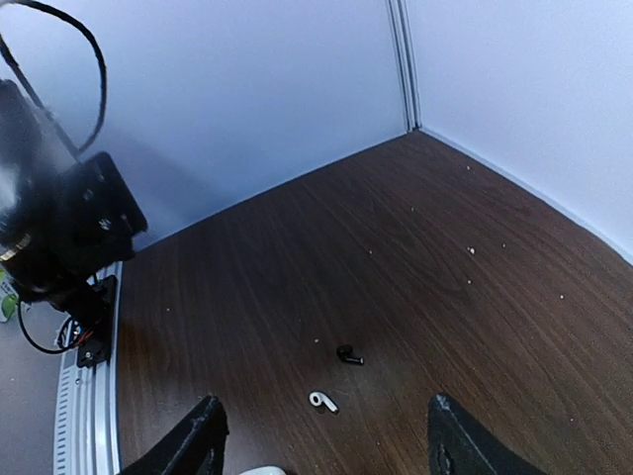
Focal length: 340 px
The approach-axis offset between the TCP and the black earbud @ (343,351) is 0.21 metres.
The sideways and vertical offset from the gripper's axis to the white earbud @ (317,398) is 0.01 metres to the left and 0.20 metres down.
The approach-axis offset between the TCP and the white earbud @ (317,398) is 0.16 metres.
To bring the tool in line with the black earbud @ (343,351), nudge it right.
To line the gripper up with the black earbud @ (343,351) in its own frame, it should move 0.02 metres to the right and 0.17 metres down.
